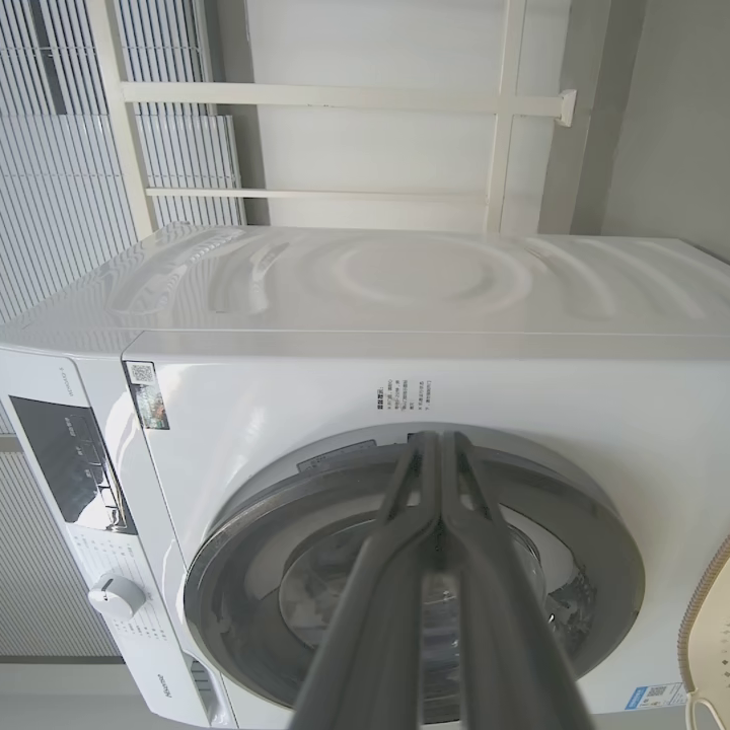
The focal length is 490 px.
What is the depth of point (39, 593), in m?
1.672
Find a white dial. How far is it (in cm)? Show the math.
Position in the image: (118, 596)
Opposite edges: (96, 582), (135, 611)
Apparent size = √((135 - 96)² + (611 - 582)²) = 49 px
Actual size ≈ 5.2 cm
Depth = focal length · actual size / apparent size = 490 · 5.2 / 49 = 52.0 cm
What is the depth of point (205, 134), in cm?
100.9
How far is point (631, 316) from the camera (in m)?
0.470
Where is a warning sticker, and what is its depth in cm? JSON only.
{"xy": [140, 371], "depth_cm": 39.2}
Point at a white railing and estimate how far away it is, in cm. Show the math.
Position in the image: (505, 104)
Opposite edges: (111, 119), (571, 119)
Apparent size = 571 - 111 = 460 px
Actual size ≈ 87.4 cm
Depth = focal length · actual size / apparent size = 490 · 87.4 / 460 = 93.1 cm
